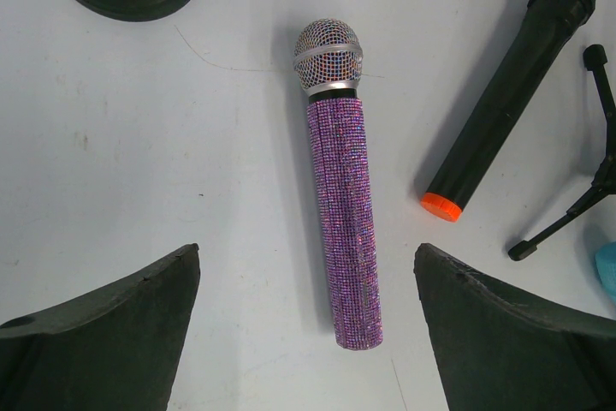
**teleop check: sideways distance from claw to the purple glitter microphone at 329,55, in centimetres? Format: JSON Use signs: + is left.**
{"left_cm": -1.5}

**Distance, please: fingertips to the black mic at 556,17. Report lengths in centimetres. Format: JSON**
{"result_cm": 30.3}

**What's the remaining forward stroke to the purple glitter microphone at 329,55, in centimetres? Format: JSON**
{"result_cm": 15.5}

